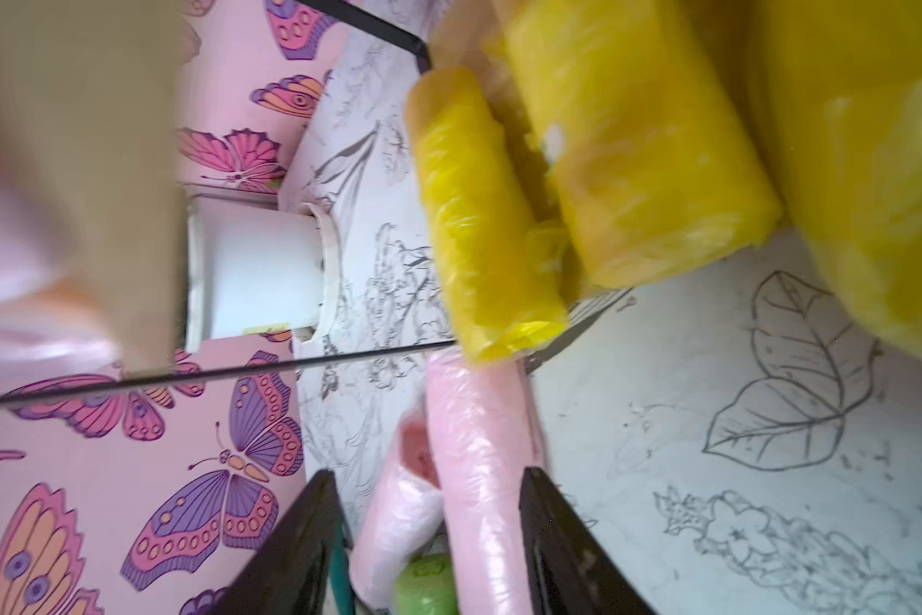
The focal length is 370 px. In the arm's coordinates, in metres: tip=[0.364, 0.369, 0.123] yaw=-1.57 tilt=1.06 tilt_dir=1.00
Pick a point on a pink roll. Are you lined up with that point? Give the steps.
Pink roll: pixel (484, 432)
Going straight down, the gripper lands at: (645, 415)
Offset right in the picture ≈ -0.056 m
Offset up in the picture ≈ -0.016 m
Picture right, in the arm's axes = (cos(yaw), sin(yaw)) = (cos(-1.57), sin(-1.57)) = (0.001, -1.000)
Picture up, in the arm's axes = (-sin(yaw), cos(yaw)) = (1.000, 0.001)
Move = offset right * picture right + offset up * picture up = -0.056 * (0.001, -1.000) + (-0.016) * (1.000, 0.001) = (-0.016, 0.056) m
Goal = tip + move = (0.364, 0.369) + (-0.016, 0.056) = (0.348, 0.425) m
Length of the move = sqrt((-0.016)^2 + 0.056^2) = 0.058 m
Lined up (within 0.02 m)? 0.058 >= 0.02, so no
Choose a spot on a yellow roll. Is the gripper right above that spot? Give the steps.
Yellow roll: pixel (495, 253)
Going straight down, the gripper lands at: (645, 415)
Offset right in the picture ≈ -0.032 m
Offset up in the picture ≈ 0.064 m
Picture right, in the arm's axes = (cos(yaw), sin(yaw)) = (cos(-1.57), sin(-1.57)) = (0.001, -1.000)
Picture up, in the arm's axes = (-sin(yaw), cos(yaw)) = (1.000, 0.001)
Move = offset right * picture right + offset up * picture up = -0.032 * (0.001, -1.000) + 0.064 * (1.000, 0.001) = (0.064, 0.032) m
Goal = tip + move = (0.364, 0.369) + (0.064, 0.032) = (0.428, 0.401) m
Length of the move = sqrt(0.064^2 + 0.032^2) = 0.072 m
Lined up (within 0.02 m)? 0.072 >= 0.02, so no
